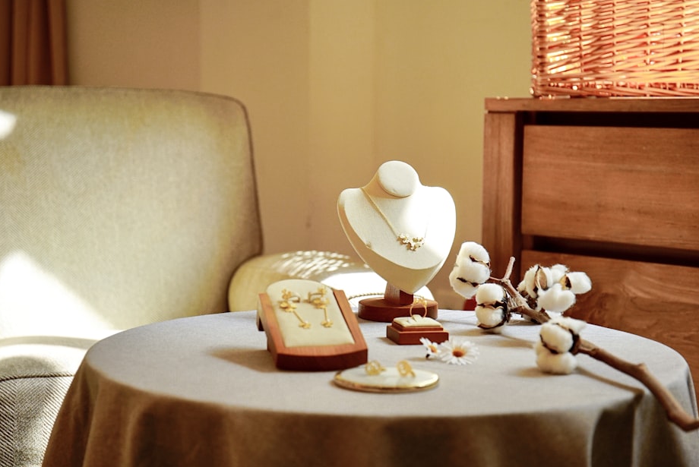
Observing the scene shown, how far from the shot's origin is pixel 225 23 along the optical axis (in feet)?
9.21

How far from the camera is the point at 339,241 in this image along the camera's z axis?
278 centimetres

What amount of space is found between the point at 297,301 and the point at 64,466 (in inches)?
14.3

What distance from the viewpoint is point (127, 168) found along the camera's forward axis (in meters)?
2.03

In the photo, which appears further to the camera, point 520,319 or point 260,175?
point 260,175

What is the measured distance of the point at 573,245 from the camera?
172 centimetres

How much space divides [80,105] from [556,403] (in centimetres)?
147

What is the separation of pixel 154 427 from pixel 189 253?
117cm

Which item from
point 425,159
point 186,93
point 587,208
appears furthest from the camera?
point 425,159

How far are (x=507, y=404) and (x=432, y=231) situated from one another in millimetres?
488

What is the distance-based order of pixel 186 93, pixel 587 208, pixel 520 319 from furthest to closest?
pixel 186 93 > pixel 587 208 > pixel 520 319

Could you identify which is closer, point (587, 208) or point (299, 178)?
point (587, 208)

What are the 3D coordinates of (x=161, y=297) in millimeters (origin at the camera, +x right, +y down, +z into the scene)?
(-441, 150, 2044)

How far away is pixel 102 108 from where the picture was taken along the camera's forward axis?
2039 mm

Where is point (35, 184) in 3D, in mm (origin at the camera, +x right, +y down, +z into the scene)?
(-693, -109, 1922)

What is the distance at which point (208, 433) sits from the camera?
90 centimetres

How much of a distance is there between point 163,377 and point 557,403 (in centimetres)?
44

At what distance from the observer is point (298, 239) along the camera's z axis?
280 cm

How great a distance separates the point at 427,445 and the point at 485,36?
182 cm

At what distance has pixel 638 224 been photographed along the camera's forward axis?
5.19ft

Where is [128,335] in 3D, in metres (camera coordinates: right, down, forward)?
(-0.31, 0.14, 1.22)

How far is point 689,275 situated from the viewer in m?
1.54

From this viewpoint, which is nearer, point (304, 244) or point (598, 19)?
point (598, 19)
